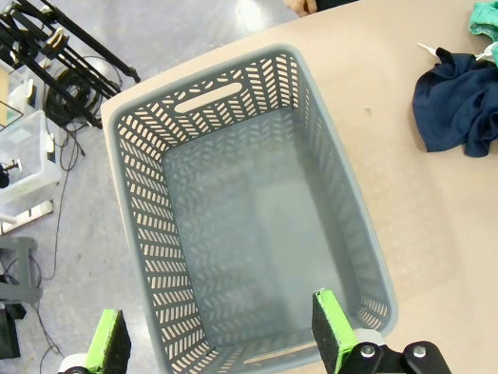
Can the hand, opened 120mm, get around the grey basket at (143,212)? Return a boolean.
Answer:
false
